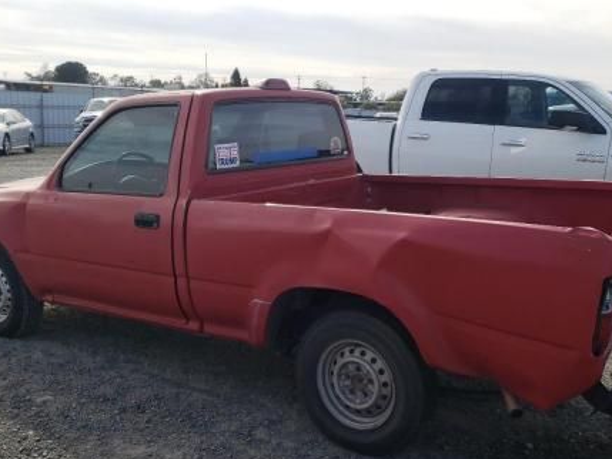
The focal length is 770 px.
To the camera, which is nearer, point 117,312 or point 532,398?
point 532,398

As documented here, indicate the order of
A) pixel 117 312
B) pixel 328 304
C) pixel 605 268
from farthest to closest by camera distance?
1. pixel 117 312
2. pixel 328 304
3. pixel 605 268

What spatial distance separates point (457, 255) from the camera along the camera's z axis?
3.24m

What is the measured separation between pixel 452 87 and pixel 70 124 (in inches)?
964

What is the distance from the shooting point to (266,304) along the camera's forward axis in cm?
391

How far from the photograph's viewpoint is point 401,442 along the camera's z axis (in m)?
3.66

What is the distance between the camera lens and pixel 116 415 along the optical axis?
4.26m

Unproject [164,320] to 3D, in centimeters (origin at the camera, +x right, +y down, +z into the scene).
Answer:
(-84, 54, 456)

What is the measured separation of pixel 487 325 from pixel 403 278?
1.40 feet

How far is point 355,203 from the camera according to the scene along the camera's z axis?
219 inches

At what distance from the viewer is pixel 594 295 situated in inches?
114

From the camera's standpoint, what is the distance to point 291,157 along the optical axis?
5069mm

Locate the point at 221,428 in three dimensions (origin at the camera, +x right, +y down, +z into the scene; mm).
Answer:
(-454, 1072, 4114)

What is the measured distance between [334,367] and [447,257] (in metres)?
0.92

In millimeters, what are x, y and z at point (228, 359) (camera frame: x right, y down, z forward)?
(-516, 874, 5135)

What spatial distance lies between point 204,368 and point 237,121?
1592mm

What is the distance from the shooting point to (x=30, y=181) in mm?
5467

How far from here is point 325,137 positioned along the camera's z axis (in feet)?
17.9

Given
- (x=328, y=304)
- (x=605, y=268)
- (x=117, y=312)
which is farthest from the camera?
(x=117, y=312)

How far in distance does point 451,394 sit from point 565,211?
1710mm

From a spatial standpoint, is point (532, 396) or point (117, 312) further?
point (117, 312)

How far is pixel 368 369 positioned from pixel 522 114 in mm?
5525

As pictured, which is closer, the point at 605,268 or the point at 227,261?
the point at 605,268
